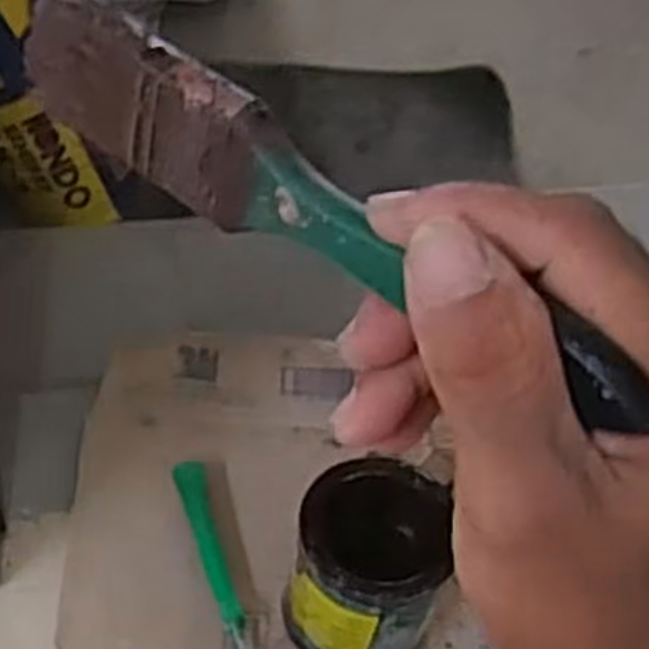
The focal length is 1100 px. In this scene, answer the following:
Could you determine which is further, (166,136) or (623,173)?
(623,173)

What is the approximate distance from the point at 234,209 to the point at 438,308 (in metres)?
0.078

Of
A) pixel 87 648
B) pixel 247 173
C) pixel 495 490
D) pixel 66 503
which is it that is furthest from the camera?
pixel 66 503

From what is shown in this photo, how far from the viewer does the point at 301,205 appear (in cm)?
27.2

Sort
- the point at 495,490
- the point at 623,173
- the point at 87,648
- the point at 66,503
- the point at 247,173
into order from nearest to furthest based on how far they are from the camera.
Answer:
the point at 495,490 < the point at 247,173 < the point at 87,648 < the point at 66,503 < the point at 623,173

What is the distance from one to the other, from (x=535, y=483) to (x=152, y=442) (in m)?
0.686

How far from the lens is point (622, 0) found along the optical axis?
1667mm

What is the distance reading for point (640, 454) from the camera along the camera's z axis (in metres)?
0.236

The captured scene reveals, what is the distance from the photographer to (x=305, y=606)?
75.1 cm

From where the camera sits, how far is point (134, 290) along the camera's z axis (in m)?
1.252

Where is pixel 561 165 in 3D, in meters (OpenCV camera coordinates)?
(0.333, -0.223, 1.637)

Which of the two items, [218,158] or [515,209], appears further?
[218,158]

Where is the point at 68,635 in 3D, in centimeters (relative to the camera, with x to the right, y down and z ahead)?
(-18.6, 22.6, 77.2)

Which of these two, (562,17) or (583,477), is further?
(562,17)

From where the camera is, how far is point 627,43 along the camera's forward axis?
5.331ft

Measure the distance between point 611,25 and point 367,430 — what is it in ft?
4.895

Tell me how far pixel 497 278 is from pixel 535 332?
13mm

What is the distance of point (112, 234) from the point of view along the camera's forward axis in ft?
4.088

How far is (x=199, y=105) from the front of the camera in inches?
11.13

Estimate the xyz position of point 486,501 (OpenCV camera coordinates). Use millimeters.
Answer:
(34, 37, 233)

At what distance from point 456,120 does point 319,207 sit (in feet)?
4.387

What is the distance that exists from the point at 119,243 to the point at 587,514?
1064 millimetres

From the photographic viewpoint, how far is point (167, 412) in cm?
91.1
